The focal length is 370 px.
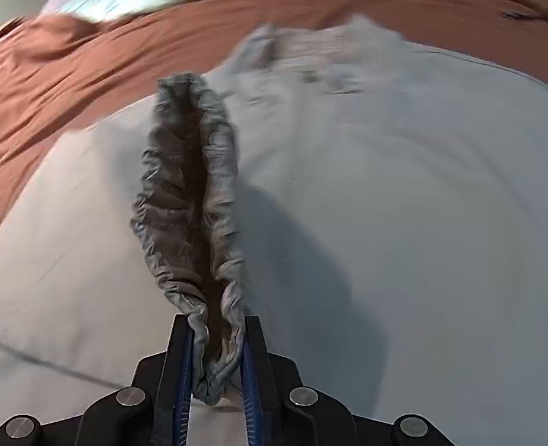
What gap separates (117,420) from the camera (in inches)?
2.55

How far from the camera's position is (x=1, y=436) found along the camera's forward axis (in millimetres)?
52

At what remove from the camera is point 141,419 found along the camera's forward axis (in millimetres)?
70

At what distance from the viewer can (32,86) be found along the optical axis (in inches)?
21.74

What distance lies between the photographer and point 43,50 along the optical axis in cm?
61.3
